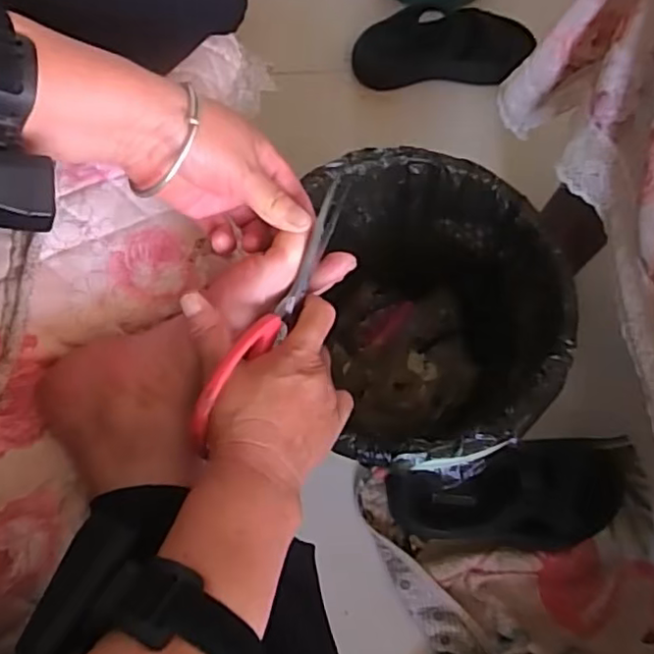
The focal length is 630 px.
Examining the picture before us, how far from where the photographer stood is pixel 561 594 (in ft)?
2.390

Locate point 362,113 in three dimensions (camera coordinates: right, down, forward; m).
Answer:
(0.054, -0.321, 0.953)

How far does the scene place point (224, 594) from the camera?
279 mm

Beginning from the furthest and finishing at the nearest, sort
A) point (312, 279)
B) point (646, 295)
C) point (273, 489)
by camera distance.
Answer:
point (646, 295), point (312, 279), point (273, 489)

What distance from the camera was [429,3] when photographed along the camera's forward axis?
3.125 ft

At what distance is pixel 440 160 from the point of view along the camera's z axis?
56.9 cm

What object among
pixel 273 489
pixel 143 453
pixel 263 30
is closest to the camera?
pixel 273 489

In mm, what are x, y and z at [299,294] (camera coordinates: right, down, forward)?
(-18, -21, 405)

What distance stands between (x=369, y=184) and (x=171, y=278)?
23.5 centimetres

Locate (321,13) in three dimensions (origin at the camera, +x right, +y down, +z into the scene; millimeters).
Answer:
(-8, -469, 950)

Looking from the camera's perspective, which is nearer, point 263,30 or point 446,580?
point 446,580

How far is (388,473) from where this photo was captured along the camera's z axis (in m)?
0.737

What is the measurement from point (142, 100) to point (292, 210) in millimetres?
106

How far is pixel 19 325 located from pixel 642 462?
707 mm

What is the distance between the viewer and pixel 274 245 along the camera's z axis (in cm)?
39.9

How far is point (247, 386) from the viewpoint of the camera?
0.356 meters

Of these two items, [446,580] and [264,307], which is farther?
[446,580]

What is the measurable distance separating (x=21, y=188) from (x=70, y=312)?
0.474ft

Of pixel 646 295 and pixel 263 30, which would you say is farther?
pixel 263 30

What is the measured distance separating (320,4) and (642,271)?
26.09 inches

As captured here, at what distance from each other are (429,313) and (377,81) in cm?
41.5

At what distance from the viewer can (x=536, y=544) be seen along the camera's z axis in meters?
0.715

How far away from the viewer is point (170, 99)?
341mm
